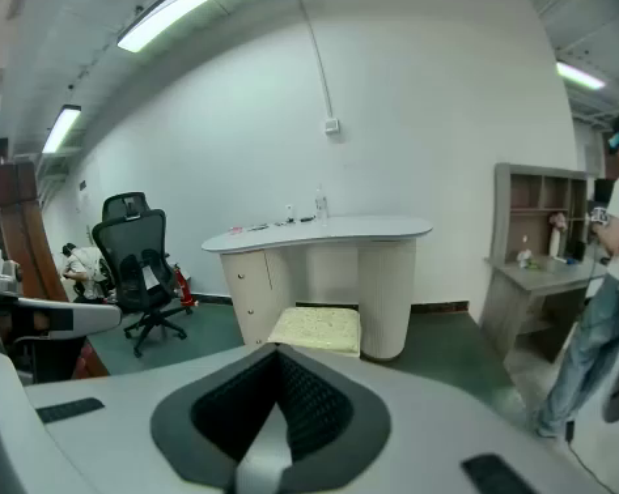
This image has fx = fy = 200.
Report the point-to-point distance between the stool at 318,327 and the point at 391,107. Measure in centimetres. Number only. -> 126
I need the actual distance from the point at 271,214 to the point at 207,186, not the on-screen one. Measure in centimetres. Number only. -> 58
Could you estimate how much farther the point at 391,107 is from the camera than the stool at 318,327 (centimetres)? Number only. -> 28
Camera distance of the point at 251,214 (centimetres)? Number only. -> 136
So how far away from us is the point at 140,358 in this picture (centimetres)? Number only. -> 99
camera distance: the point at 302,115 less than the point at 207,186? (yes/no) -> Yes.
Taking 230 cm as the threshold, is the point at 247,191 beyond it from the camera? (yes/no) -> No.
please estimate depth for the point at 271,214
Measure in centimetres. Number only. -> 134
